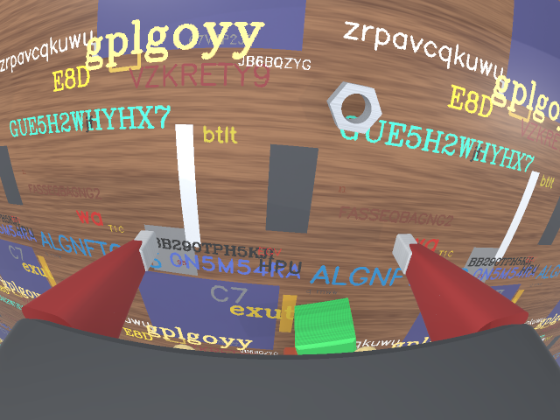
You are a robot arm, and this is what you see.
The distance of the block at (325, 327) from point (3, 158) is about 20.4 cm.
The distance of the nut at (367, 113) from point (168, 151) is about 7.7 cm.
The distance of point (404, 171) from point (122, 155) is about 11.8 cm.
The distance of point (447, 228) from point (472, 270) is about 4.2 cm.
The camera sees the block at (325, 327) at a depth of 12.6 cm.
